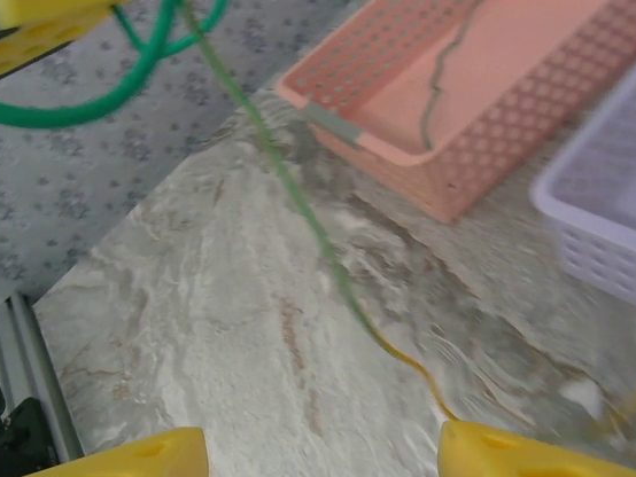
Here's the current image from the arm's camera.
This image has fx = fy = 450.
Question: How far forward along the tool axis does the pink basket at pixel column 557, row 60 sit relative to the gripper's fingertips? Round it.
Answer: 0.26 meters

Question: do i go right to grab the pink basket at pixel column 557, row 60?
Answer: Yes

Question: Give the along-axis distance from the fingertip plane to the purple basket at pixel column 607, row 195. Round it.
Answer: 0.21 meters

Question: Exercise: find the lateral displacement from the fingertips to the purple basket at pixel column 607, row 195. Round it.
Answer: 0.19 meters to the right

Question: Point the gripper at the pink basket at pixel column 557, row 60: going by the camera picture, up or down?
Answer: Up

